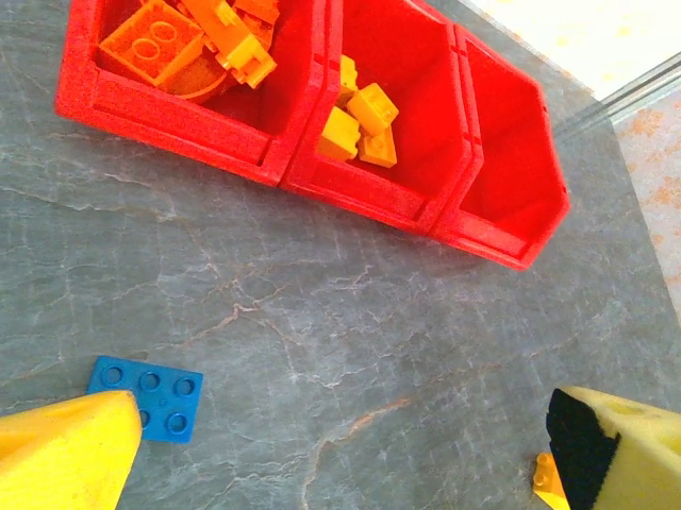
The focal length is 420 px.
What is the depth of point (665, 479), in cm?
6.1
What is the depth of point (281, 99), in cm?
26.0
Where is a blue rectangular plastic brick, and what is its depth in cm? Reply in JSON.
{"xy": [166, 392], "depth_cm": 19.2}
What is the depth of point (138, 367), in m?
0.189
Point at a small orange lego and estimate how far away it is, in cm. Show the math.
Position in the image: (369, 106)
Edge pixels: (359, 92), (387, 126)
Size in the image = √((387 - 359)² + (126 - 92)²) = 44 px
Physical size ≈ 3.1 cm
Depth = focal length × physical size / size in the image = 420 × 3.1 / 44 = 29.6 cm
